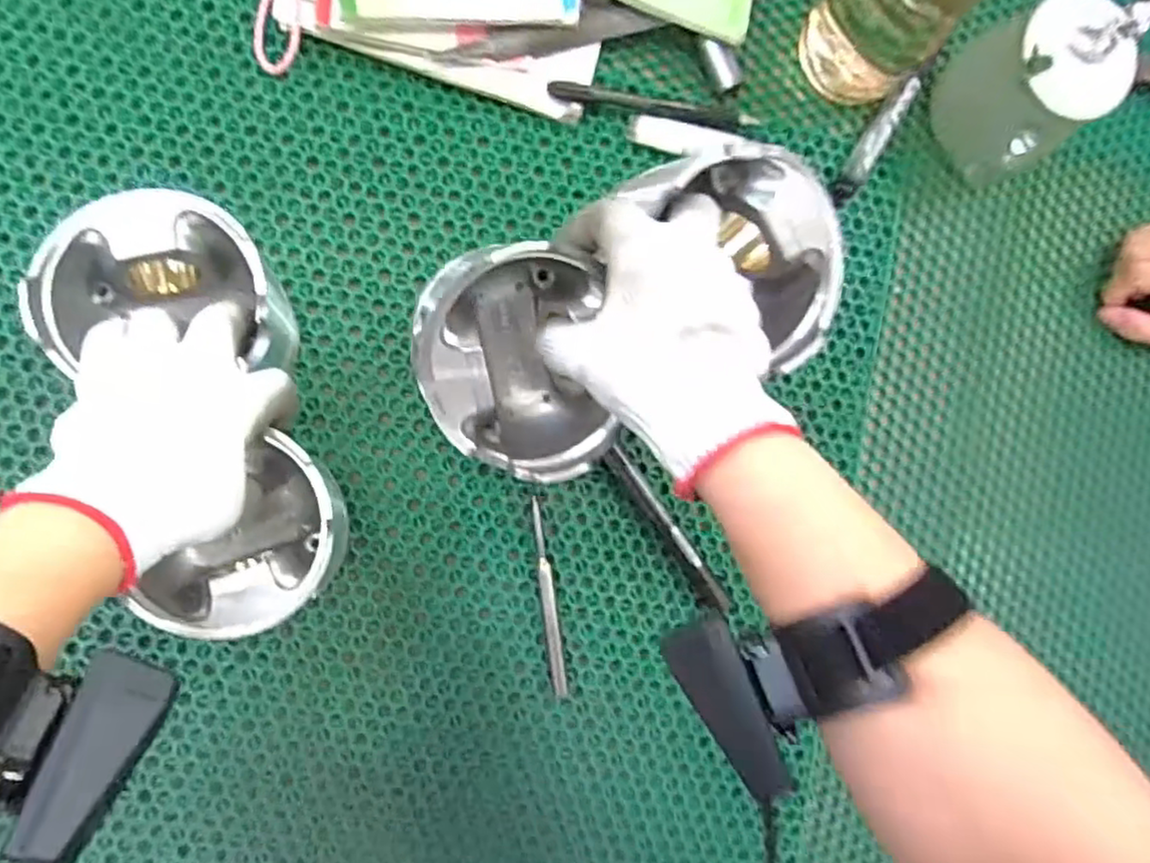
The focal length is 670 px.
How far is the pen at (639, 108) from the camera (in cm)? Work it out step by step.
Edge pixels: (547, 90), (758, 124)
Real size across the view ≈ 14.8 cm
Size in pixels = √((758 − 547)² + (124 − 90)²) = 214 px
Depth = focal length × real size / size in pixels = 670 × 14.8 / 214 = 46.3 cm
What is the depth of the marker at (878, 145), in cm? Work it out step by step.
Edge pixels: (916, 73), (835, 206)
Real size across the view ≈ 11.2 cm
Size in pixels = √((916 − 835)² + (206 − 73)²) = 156 px
Depth = focal length × real size / size in pixels = 670 × 11.2 / 156 = 48.1 cm
